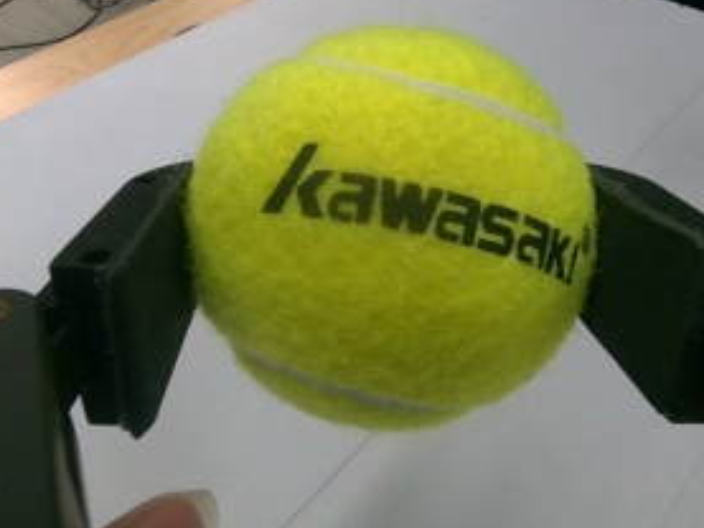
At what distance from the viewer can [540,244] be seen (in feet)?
0.22

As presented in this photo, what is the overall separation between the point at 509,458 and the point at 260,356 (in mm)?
158

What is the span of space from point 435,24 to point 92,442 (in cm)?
34.3

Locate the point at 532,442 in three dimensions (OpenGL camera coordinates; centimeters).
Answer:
(6.7, -6.6, -20.6)

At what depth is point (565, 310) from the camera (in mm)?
74

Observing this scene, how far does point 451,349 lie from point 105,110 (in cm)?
33.8

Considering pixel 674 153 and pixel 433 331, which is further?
pixel 674 153

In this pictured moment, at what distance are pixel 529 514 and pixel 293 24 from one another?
1.148 feet

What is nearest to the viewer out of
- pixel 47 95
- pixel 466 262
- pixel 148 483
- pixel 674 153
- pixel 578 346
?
pixel 466 262

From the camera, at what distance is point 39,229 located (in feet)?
0.91

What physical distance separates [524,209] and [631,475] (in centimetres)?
17.5

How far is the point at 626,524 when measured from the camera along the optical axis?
0.618 ft

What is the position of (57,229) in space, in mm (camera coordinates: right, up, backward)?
(-149, 17, -276)

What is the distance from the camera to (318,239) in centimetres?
6.2

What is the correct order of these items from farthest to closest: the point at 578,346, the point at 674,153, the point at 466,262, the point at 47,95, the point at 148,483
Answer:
the point at 47,95
the point at 674,153
the point at 578,346
the point at 148,483
the point at 466,262

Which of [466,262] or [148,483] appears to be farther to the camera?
[148,483]

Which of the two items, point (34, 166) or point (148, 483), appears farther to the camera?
point (34, 166)

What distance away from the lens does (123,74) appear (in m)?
0.36

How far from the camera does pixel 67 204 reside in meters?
0.29

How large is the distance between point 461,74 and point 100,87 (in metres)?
0.35

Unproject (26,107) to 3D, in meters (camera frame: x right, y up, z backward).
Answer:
(-0.207, 0.099, -0.344)

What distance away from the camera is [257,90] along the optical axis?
71mm

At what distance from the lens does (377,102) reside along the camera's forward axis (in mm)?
63
